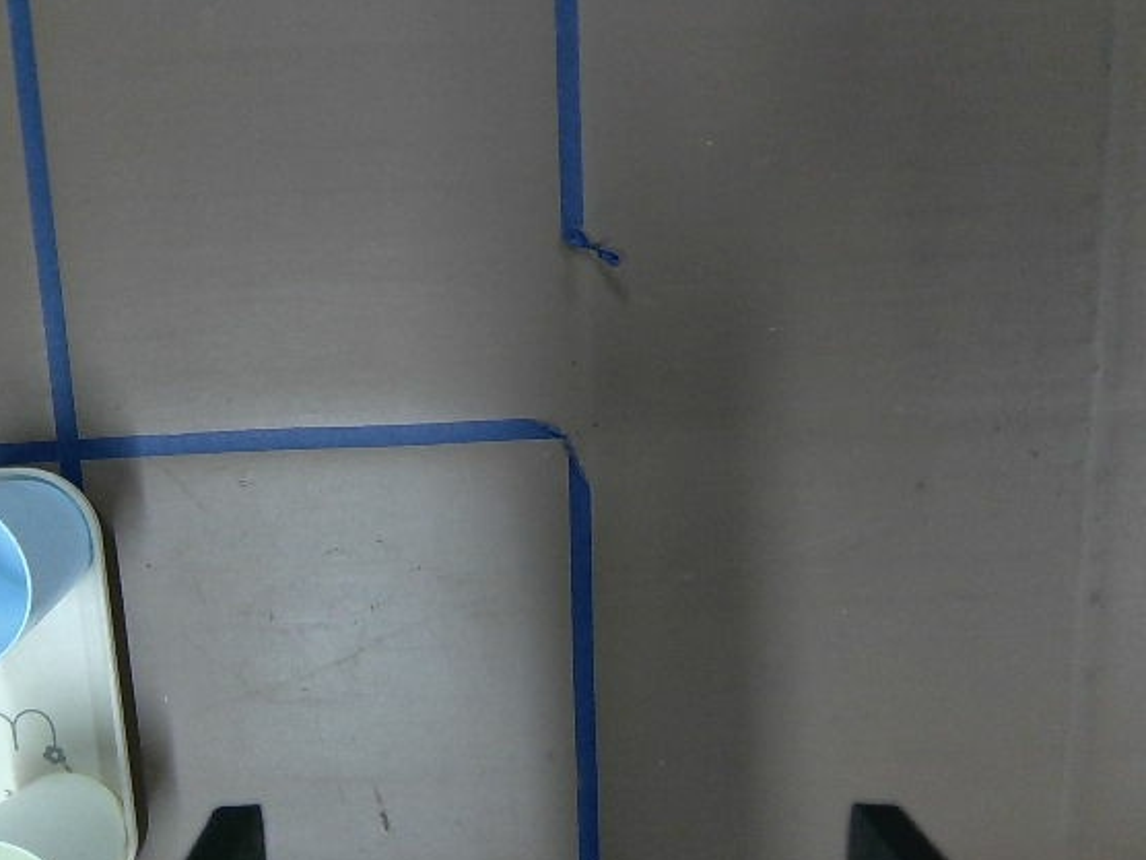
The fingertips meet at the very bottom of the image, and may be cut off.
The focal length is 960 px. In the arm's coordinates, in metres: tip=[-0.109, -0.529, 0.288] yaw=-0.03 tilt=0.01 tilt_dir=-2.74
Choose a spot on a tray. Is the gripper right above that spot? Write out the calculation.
Tray: pixel (13, 724)
Going straight down, the gripper lands at: (527, 528)
Gap right in the image ≈ -0.257 m
Gap up in the image ≈ -0.095 m
Image right, in the arm's axes = (cos(yaw), sin(yaw)) = (cos(-0.03), sin(-0.03)) = (1.000, -0.030)
Image up, in the arm's axes = (-sin(yaw), cos(yaw)) = (0.030, 1.000)
Move = gap right × image right + gap up × image up = -0.257 × (1.000, -0.030) + (-0.095) × (0.030, 1.000) = (-0.260, -0.087) m
New position = tip + move = (-0.109, -0.529) + (-0.260, -0.087) = (-0.369, -0.616) m
Length of the move = √((-0.260)² + (-0.087)²) = 0.274 m
Lined up (within 0.02 m)? 0.274 ≥ 0.02, so no
